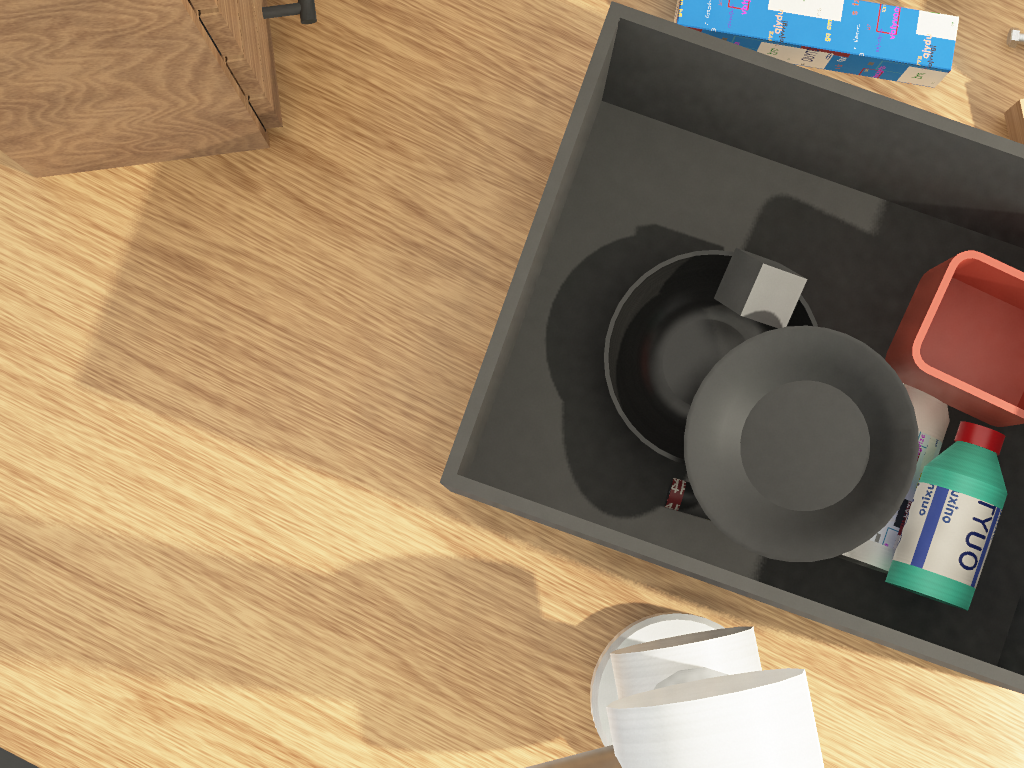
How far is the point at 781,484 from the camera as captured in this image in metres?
1.240

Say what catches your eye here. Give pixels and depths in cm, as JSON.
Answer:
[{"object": "block", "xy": [760, 289], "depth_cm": 125.8}, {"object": "plate", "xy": [801, 444], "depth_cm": 123.9}]

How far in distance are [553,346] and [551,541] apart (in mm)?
135

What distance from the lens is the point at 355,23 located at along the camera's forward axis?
1.358 metres

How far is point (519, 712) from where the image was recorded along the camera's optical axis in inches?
51.98

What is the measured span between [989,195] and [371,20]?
1.454ft

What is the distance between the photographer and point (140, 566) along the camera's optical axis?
132.7 cm

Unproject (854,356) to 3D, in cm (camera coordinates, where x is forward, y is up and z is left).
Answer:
(122.1, 1.7, -21.6)

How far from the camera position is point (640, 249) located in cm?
134.3

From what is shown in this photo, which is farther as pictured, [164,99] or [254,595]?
[254,595]

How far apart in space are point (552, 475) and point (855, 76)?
35.2 cm

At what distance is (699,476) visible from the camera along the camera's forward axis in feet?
4.081

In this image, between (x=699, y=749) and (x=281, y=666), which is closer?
(x=699, y=749)

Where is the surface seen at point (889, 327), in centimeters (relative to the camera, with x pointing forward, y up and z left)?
(133.9, 3.9, -26.2)

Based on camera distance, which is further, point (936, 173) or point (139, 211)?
point (139, 211)

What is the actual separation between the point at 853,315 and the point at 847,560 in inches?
6.66

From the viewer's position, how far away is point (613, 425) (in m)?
1.333

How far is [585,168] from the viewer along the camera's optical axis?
1347 millimetres
